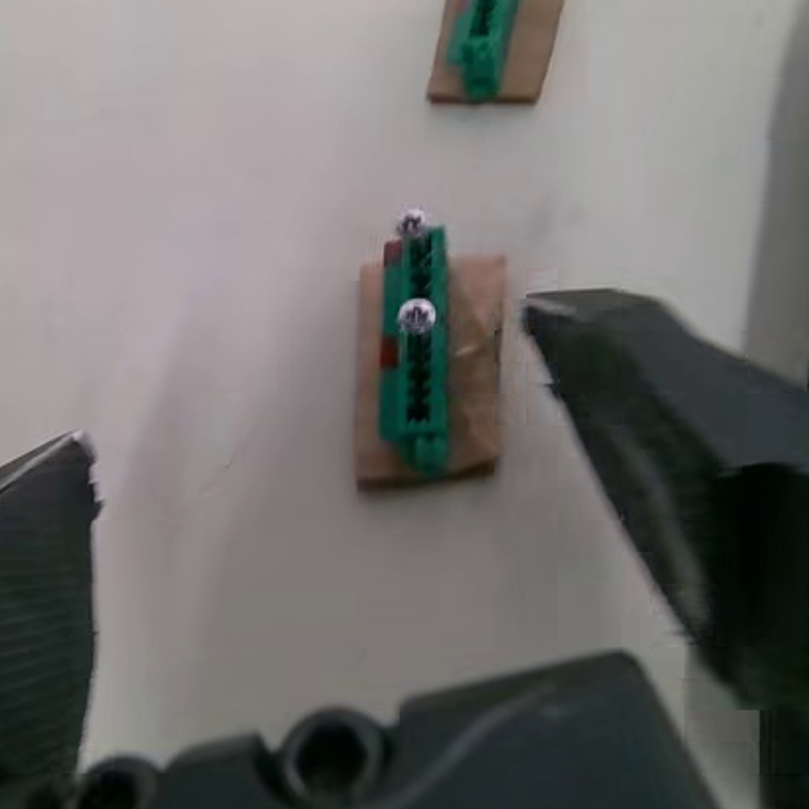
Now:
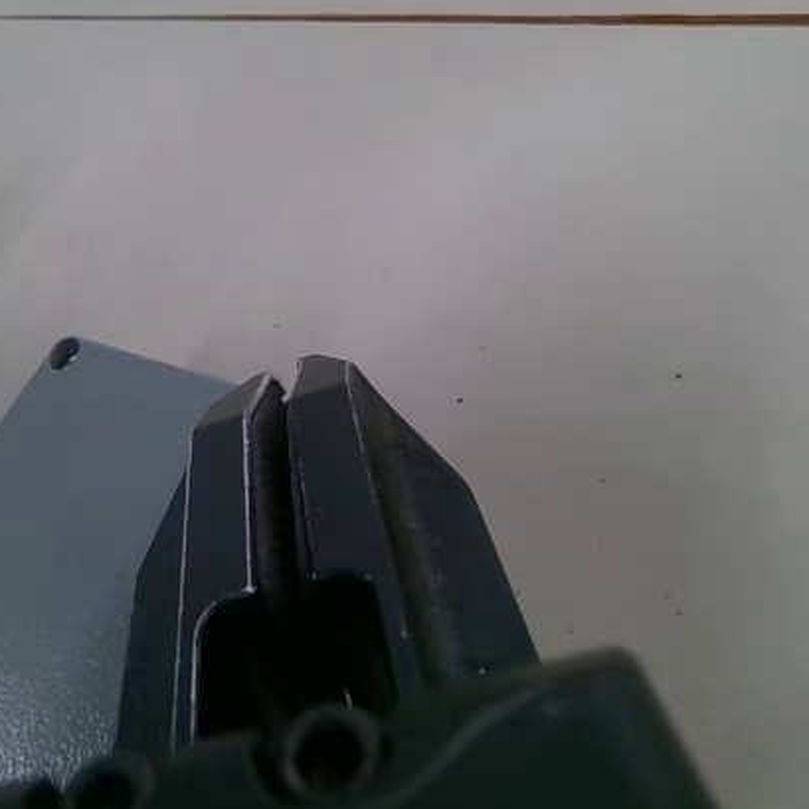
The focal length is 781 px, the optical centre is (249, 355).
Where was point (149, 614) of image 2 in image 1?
on the gripper
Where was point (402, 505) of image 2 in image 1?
on the gripper
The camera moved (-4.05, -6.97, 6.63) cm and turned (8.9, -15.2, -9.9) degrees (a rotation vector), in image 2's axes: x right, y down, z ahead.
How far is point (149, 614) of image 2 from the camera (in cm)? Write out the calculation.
In image 1: it moves with the camera, so can't triangulate
Estimated depth ≈ 6.8 cm
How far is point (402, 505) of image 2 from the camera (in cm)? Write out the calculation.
In image 1: it moves with the camera, so can't triangulate
Estimated depth ≈ 6.7 cm
